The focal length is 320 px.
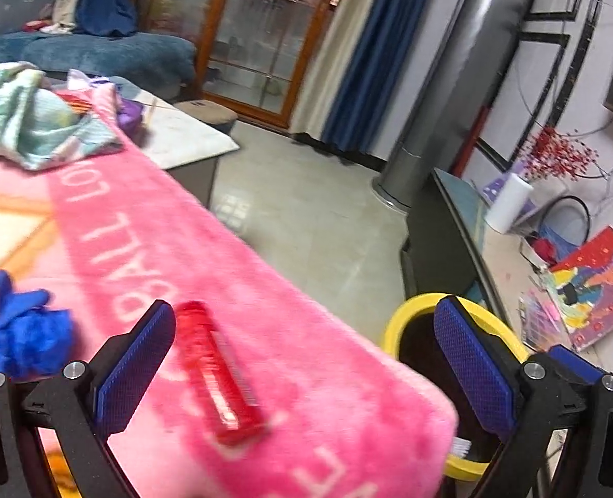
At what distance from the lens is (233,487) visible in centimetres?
14.2

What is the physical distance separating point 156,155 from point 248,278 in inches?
20.21

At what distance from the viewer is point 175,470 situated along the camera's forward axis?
0.138 metres

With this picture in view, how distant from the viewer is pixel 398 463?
7.07 inches

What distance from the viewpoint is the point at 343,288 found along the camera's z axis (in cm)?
116.8

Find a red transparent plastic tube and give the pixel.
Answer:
(221, 372)

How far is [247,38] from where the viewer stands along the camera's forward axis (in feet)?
6.356

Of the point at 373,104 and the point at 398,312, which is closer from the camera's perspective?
the point at 398,312

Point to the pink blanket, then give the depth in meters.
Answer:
[250,302], 0.256 meters

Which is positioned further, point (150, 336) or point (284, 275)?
point (284, 275)

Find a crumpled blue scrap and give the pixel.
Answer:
[27,333]

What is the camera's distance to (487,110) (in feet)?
5.100

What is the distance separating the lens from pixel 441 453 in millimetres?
193

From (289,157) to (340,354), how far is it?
5.826ft

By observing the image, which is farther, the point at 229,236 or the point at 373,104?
the point at 373,104

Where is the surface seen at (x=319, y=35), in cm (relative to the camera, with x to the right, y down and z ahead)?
(9.5, -143.0, 180.3)

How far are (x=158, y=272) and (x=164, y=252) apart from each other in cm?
2.4

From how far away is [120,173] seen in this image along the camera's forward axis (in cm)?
32.0

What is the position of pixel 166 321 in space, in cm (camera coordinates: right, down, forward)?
(-4.9, 2.6, 10.3)

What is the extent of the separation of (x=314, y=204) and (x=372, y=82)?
0.866 m
